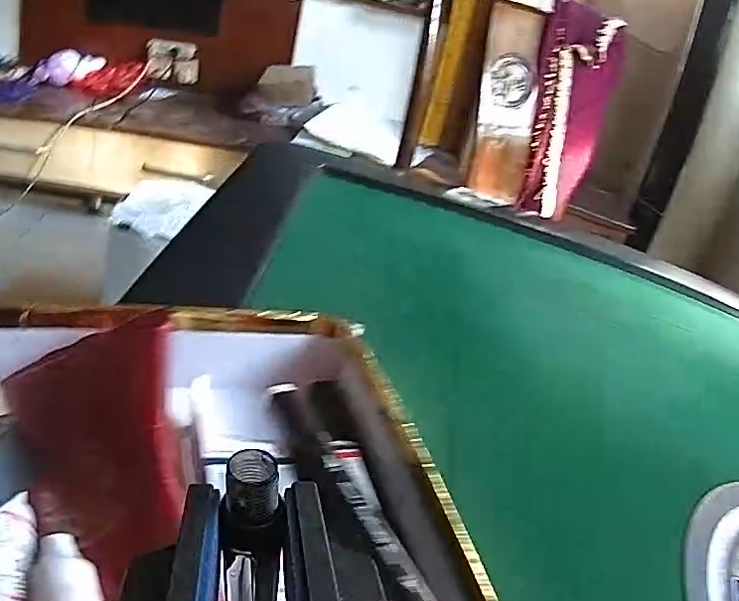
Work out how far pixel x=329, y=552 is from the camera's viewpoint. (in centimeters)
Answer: 9.3 cm.
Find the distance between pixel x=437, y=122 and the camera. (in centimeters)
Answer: 196.7 cm.
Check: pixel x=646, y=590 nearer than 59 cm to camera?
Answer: Yes.
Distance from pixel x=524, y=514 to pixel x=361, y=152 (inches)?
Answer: 59.0 in.
